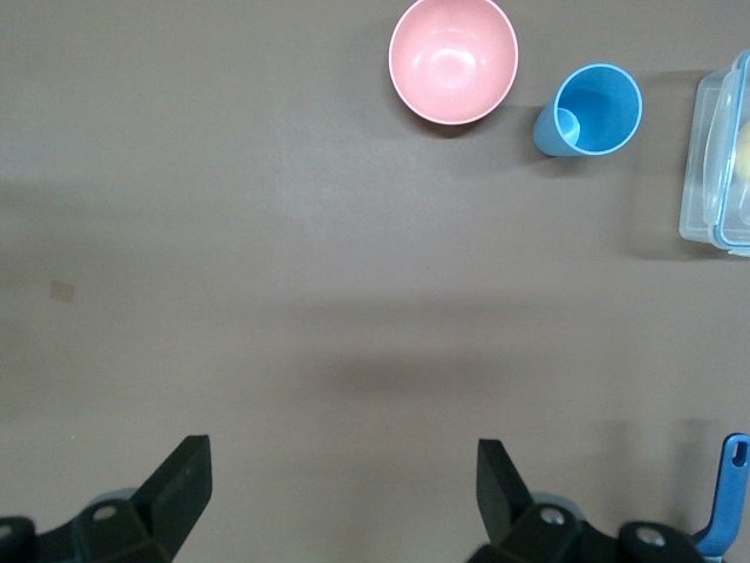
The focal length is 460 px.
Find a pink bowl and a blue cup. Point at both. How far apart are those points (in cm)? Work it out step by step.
Pink bowl: at (454, 47), depth ≈ 50.3 cm
Blue cup: at (594, 112), depth ≈ 48.8 cm
Offset across the image ≈ 16.9 cm
Depth offset = 50.3 - 48.8 = 1.5 cm
Total distance = √(offset across the image² + depth offset²) = √(16.9² + 1.5²) = 17.0 cm
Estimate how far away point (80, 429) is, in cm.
58.8
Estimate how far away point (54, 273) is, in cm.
56.1
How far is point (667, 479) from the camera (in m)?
0.587
